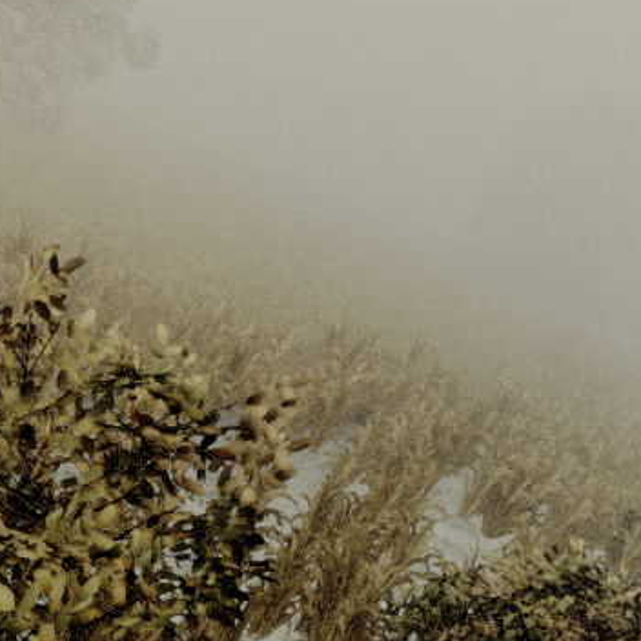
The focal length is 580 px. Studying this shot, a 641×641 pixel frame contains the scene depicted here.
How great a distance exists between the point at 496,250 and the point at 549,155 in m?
9.11

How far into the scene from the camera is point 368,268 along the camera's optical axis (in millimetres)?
32311

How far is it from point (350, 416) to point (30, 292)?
10.6 metres

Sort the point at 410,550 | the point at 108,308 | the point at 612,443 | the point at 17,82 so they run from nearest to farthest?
the point at 410,550, the point at 108,308, the point at 612,443, the point at 17,82

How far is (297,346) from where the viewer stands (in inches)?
619

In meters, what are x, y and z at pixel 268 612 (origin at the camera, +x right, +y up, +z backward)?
(-0.59, -3.24, -6.41)

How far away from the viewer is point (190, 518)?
13.5 ft

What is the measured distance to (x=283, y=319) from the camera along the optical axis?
16732mm

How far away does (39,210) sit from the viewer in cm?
1624

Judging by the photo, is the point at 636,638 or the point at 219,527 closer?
the point at 219,527

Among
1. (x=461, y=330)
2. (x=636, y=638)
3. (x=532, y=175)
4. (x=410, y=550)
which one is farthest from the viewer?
(x=532, y=175)

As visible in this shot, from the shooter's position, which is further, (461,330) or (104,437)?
(461,330)

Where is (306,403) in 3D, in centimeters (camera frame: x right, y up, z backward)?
(-26, -141, -987)

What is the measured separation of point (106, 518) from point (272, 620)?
406 centimetres

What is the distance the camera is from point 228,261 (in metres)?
20.4

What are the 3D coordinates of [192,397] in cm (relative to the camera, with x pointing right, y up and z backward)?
(-75, -45, -334)

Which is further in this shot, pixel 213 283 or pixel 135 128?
pixel 135 128

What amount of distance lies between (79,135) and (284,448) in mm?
32694

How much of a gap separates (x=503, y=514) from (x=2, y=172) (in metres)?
17.7

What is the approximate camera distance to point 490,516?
1100 centimetres

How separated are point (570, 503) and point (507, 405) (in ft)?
13.0
